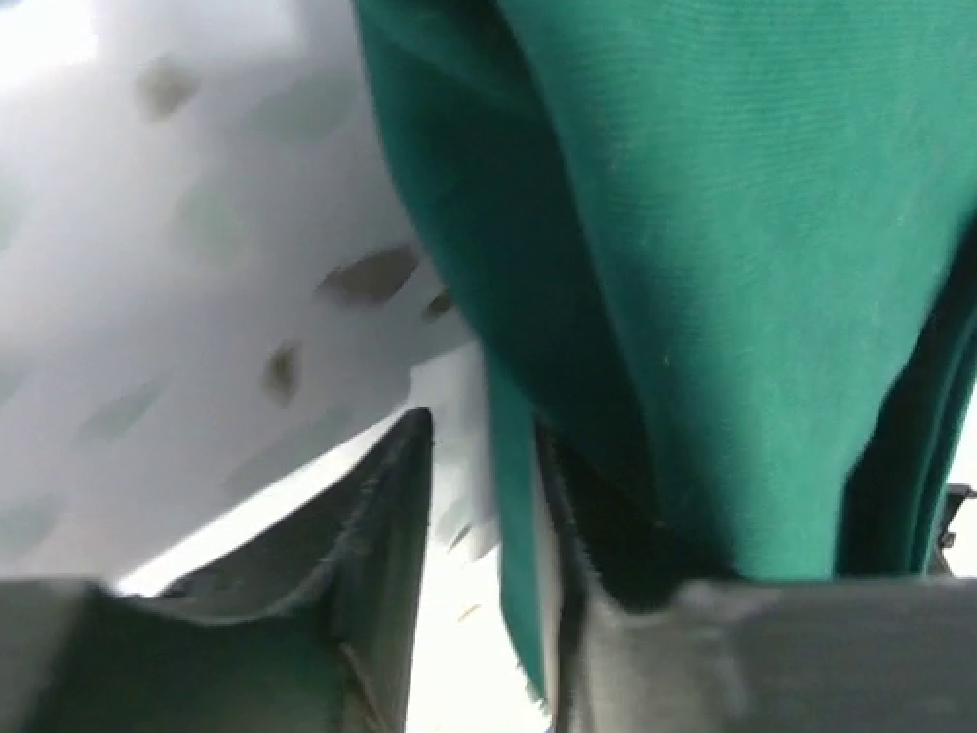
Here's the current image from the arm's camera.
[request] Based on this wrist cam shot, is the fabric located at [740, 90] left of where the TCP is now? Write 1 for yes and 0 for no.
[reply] 0
